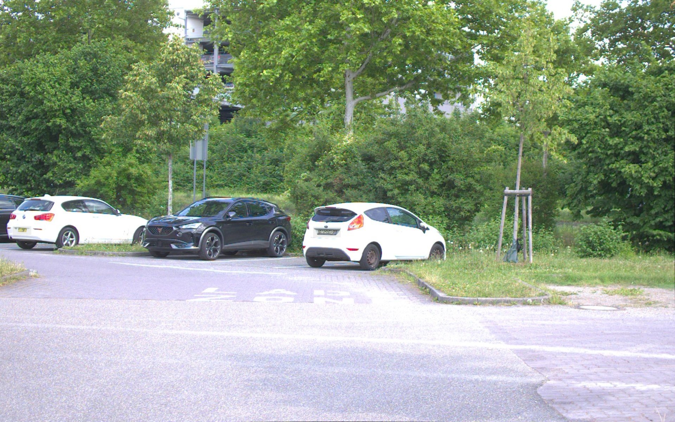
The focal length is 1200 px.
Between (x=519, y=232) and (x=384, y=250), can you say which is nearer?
(x=384, y=250)

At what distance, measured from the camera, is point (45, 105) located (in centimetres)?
4271

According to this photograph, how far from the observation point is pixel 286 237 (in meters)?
30.9

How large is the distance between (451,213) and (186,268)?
39.7 ft

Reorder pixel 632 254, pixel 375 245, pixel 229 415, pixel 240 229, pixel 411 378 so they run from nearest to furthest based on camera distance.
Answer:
pixel 229 415 < pixel 411 378 < pixel 375 245 < pixel 632 254 < pixel 240 229

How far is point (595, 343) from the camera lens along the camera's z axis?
39.8ft

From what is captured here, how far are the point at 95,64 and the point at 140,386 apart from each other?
36.5 m

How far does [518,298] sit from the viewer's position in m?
16.9

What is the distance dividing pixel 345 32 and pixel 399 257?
1917 centimetres

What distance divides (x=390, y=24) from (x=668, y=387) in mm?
35962

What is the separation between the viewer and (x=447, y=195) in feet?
116

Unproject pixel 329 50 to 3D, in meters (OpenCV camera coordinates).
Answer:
(-0.22, -5.73, 44.58)

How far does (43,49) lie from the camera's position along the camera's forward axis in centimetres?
5332

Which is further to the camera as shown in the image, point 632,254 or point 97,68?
point 97,68

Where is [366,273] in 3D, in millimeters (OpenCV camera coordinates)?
(644, 1349, 24637)

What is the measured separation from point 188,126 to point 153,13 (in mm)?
23912

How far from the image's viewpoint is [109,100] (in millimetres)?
44540

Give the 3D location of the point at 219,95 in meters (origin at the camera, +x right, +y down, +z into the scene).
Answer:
(-3.05, -2.93, 31.91)

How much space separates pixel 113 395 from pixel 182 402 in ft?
1.77

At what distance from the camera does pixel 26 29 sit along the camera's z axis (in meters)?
52.2

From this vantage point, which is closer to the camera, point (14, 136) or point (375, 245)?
point (375, 245)

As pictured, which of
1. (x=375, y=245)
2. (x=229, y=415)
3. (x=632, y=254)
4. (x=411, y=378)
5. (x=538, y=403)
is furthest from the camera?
(x=632, y=254)

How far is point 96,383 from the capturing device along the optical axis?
9312mm
